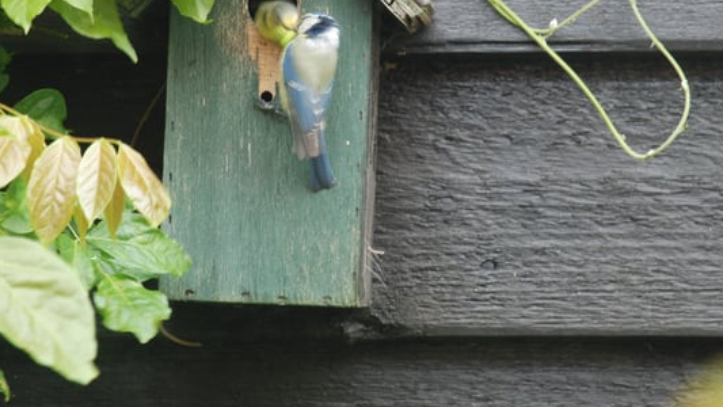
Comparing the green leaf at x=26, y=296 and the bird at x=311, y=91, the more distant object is the bird.
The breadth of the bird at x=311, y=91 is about 0.033 meters.
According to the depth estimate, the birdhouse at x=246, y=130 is 1.116 meters from the camera.
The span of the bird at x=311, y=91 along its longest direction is 0.110 meters.
